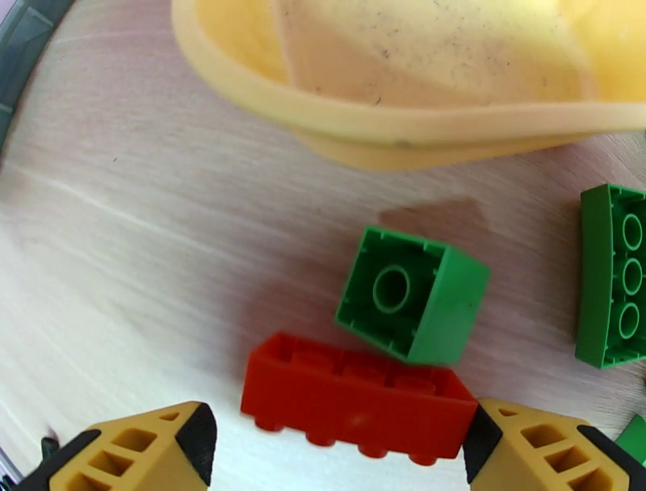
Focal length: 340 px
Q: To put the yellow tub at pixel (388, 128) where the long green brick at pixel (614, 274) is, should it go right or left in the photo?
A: right
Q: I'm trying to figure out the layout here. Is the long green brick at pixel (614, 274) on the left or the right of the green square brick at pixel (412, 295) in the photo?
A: right
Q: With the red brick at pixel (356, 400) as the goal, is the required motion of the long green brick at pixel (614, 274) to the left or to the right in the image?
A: left
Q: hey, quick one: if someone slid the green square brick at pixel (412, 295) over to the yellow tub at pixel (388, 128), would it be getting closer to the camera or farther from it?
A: closer
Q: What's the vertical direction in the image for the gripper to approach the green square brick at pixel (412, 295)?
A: up
